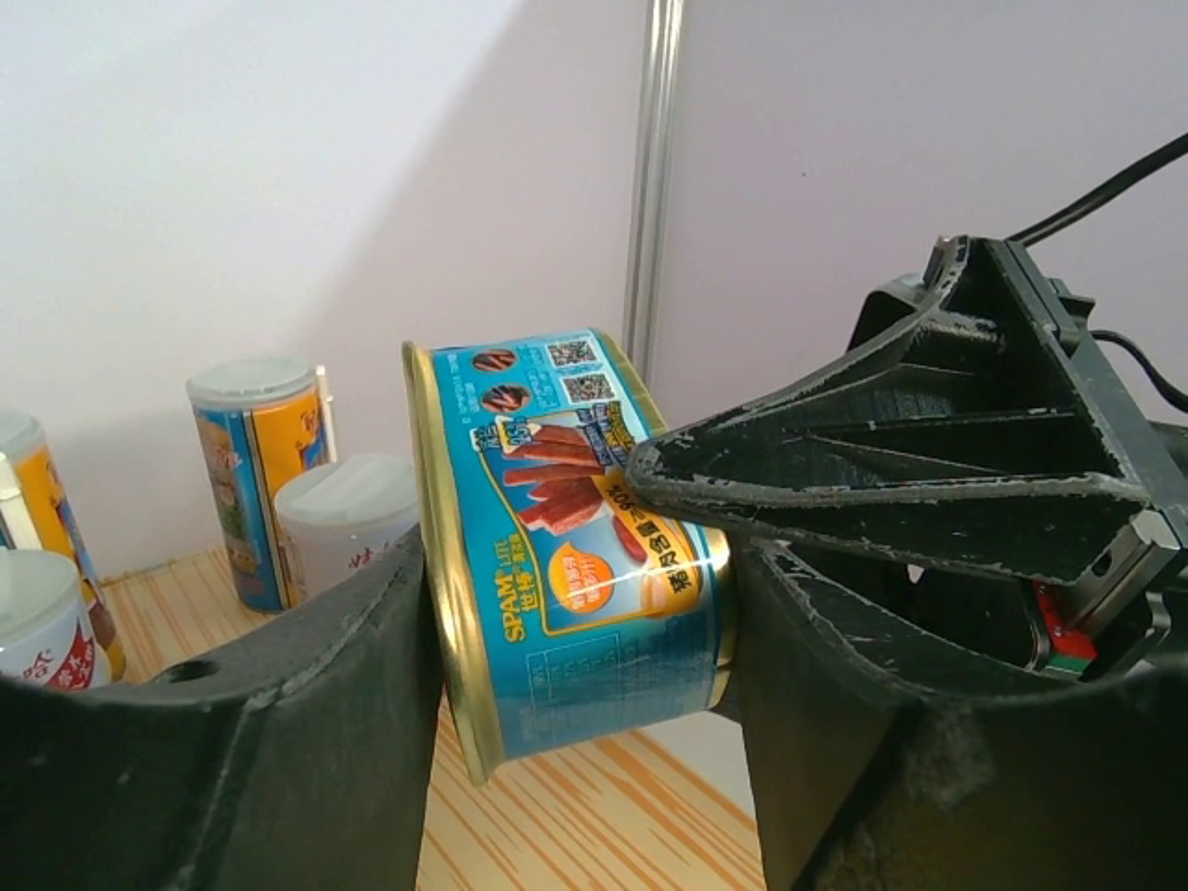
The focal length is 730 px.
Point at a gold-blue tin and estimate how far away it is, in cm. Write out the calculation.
Pixel: (567, 539)
Opposite edges: (429, 565), (689, 522)
Apparent size = sqrt((689 - 429)^2 + (565 - 522)^2) = 264 px
Actual size: about 4.5 cm
Depth = focal length * actual size / apparent size = 730 * 4.5 / 264 = 12.4 cm
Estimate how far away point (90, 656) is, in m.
0.263
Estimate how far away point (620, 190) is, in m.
0.834
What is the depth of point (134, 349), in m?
0.529
